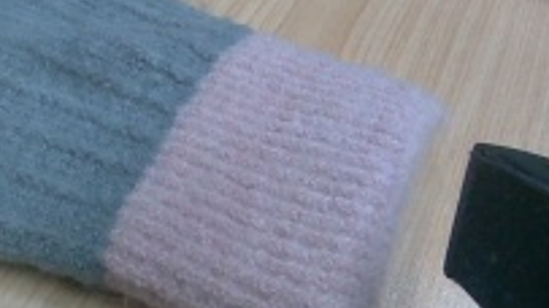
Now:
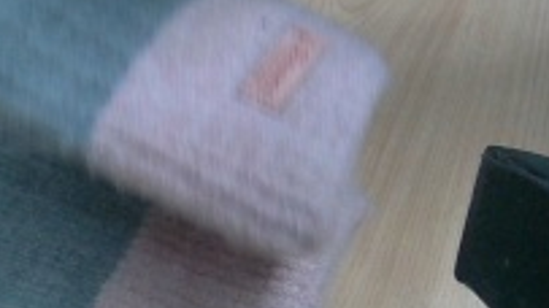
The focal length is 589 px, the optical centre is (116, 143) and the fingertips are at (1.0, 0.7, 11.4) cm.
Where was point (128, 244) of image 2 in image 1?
[158, 148]
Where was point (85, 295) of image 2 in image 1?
[104, 209]
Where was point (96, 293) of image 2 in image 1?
[118, 206]
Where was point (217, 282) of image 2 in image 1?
[270, 197]
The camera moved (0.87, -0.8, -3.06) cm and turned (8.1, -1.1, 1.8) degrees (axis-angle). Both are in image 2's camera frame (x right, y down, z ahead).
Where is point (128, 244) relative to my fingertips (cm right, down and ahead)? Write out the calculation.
In image 1: (158, 148)
Lens distortion: small
Without the rotation = (158, 148) rotated by (-8.1, 1.1, -1.8) degrees = (171, 230)
Shift in x = 171 − 128 = 43 px
Pixels from centre = 171 − 116 = 55 px
Depth = (focal length × move right − pixels from centre × move ahead) ÷ shift = (589 × 0.87 − 55 × (-3.06)) ÷ 43 = (512.43 − (-168.3)) ÷ 43 = 680.73 ÷ 43 = 15.8 cm
Right of the camera = (x − centre x) × depth ÷ focal length = (128 − 116) × 15.8 ÷ 589 = 0.3 cm
Down from the camera = (y − centre y) × depth ÷ focal length = (244 − 143) × 15.8 ÷ 589 = 2.7 cm
Offset = (right, down, depth) − fingertips = (0.3, 2.7, 15.8) − (1.0, 0.7, 11.4) = (-0.7, 2.0, 4.4) cm
Would closing now pinch that exact spot? no
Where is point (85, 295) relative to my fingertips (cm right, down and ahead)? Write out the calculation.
In image 1: (104, 209)
Lens distortion: small
Without the rotation = (104, 209) rotated by (-8.1, 1.1, -1.8) degrees = (119, 295)
Shift in x = 119 − 85 = 34 px
Pixels from centre = 119 − 116 = 3 px
Depth = (focal length × move right − pixels from centre × move ahead) ÷ shift = (589 × 0.87 − 3 × (-3.06)) ÷ 34 = (512.43 − (-9.18)) ÷ 34 = 521.61 ÷ 34 = 15.3 cm
Right of the camera = (x − centre x) × depth ÷ focal length = (85 − 116) × 15.3 ÷ 589 = -0.8 cm
Down from the camera = (y − centre y) × depth ÷ focal length = (295 − 143) × 15.3 ÷ 589 = 3.9 cm
Offset = (right, down, depth) − fingertips = (-0.8, 3.9, 15.3) − (1.0, 0.7, 11.4) = (-1.8, 3.2, 3.9) cm
Would closing now pinch that exact spot? no
